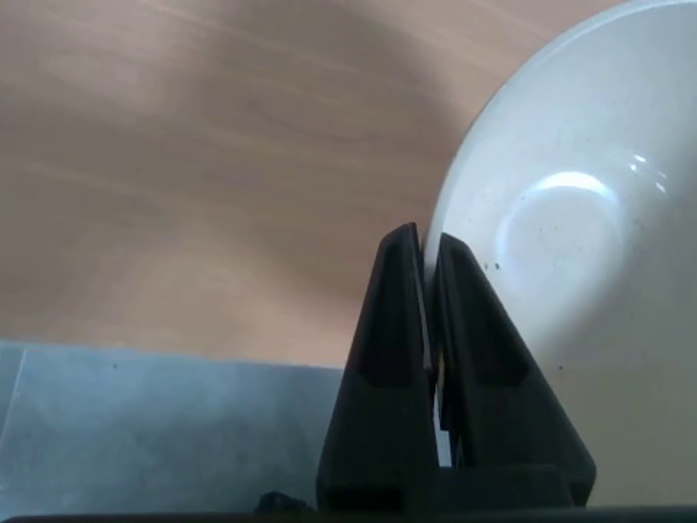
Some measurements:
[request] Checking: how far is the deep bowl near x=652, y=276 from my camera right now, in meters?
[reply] About 0.159 m from the camera.
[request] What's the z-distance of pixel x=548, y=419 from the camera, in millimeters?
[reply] 69 mm.
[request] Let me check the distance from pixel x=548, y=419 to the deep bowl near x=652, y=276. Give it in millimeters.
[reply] roughly 120 mm
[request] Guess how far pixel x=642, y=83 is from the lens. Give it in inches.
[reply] 4.9 in from the camera.
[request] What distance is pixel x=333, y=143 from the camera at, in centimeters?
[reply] 22.0 cm or so.
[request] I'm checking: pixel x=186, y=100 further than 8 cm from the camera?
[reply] yes
